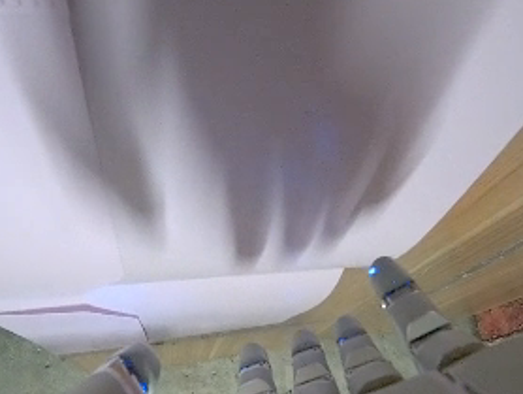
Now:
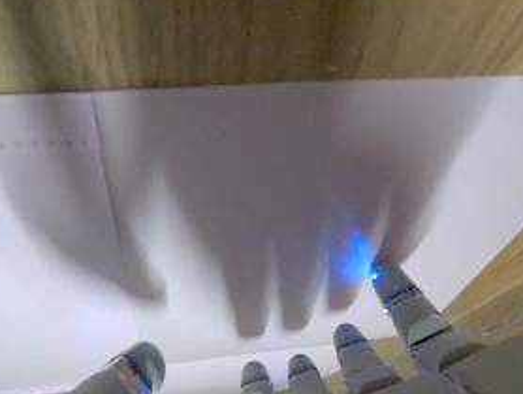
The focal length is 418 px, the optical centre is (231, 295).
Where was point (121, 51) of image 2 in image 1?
out of view
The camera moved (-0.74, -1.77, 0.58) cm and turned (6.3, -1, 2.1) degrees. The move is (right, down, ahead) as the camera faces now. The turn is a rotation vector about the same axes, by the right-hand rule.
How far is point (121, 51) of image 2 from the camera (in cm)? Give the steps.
Match in image 1: out of view, so can't triangulate
Estimated depth ≈ 8.8 cm
